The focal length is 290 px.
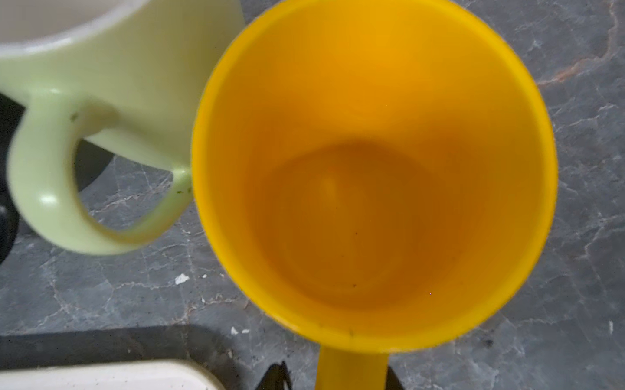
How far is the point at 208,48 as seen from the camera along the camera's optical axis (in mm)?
90

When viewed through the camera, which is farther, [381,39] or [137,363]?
[137,363]

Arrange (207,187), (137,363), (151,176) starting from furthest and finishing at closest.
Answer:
(151,176) > (137,363) > (207,187)

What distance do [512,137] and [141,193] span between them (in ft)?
0.570

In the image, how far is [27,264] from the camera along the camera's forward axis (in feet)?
0.523

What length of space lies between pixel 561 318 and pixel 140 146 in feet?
0.689

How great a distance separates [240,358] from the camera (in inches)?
5.67

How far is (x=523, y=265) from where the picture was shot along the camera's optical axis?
0.057 meters

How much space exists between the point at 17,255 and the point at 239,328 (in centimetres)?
12.2

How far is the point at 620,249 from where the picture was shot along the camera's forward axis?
152 millimetres

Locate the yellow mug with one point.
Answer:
(373, 162)

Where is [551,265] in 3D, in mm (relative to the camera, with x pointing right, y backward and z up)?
(132, -151, -36)

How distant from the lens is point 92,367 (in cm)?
13.6

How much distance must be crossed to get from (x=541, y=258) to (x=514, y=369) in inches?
2.27

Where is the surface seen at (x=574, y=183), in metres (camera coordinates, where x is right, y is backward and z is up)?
(0.154, -0.162, 0.006)

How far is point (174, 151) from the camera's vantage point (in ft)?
0.384

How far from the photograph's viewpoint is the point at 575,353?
0.139 m

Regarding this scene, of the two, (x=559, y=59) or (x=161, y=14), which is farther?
(x=559, y=59)
